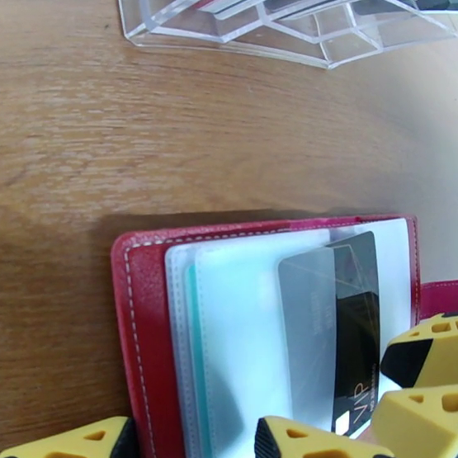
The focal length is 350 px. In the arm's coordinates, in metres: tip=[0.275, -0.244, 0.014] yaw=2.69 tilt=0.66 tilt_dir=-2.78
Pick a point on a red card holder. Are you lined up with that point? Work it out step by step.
Red card holder: pixel (141, 342)
Where the gripper would land if lowered vertically: (209, 425)
Offset right in the image ≈ -0.018 m
Offset up in the image ≈ 0.027 m
Image right, in the arm's axes = (cos(yaw), sin(yaw)) = (cos(2.69), sin(2.69)) = (-0.900, 0.436)
Image up, in the arm's axes = (-sin(yaw), cos(yaw)) = (-0.436, -0.900)
Move = offset right · image right + offset up · image up = -0.018 · (-0.900, 0.436) + 0.027 · (-0.436, -0.900) = (0.004, -0.032) m
New position = tip + move = (0.275, -0.244) + (0.004, -0.032) = (0.279, -0.276) m
Distance to move = √(0.004² + (-0.032)²) = 0.032 m
Lined up (within 0.02 m)? 0.032 ≥ 0.02, so no
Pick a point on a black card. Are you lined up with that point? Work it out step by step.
Black card: pixel (356, 326)
Where the gripper would land if lowered vertically: (209, 425)
Offset right in the image ≈ 0.062 m
Offset up in the image ≈ 0.022 m
Image right, in the arm's axes = (cos(yaw), sin(yaw)) = (cos(2.69), sin(2.69)) = (-0.900, 0.436)
Image up, in the arm's axes = (-sin(yaw), cos(yaw)) = (-0.436, -0.900)
Move = offset right · image right + offset up · image up = 0.062 · (-0.900, 0.436) + 0.022 · (-0.436, -0.900) = (-0.065, 0.007) m
New position = tip + move = (0.275, -0.244) + (-0.065, 0.007) = (0.210, -0.237) m
Distance to move = √((-0.065)² + 0.007²) = 0.065 m
Lined up (within 0.02 m)? 0.065 ≥ 0.02, so no
